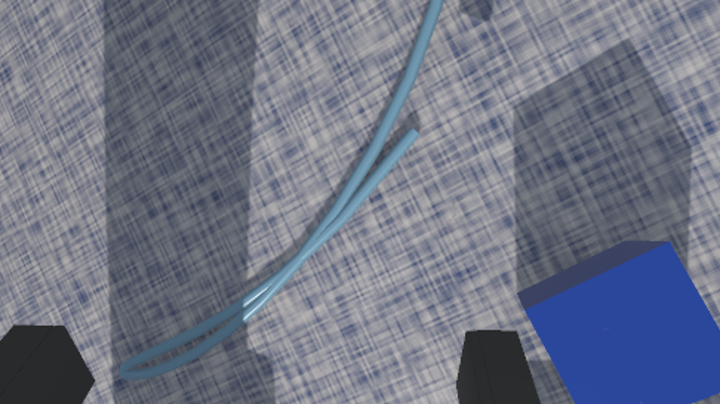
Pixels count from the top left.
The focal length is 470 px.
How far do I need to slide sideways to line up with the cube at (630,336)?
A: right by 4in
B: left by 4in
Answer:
A
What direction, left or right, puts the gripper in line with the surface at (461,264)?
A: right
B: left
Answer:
A
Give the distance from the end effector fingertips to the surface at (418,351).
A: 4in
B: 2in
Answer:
A
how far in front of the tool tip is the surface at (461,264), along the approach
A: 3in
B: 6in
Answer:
A
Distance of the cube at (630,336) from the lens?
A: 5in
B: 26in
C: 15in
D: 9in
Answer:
A
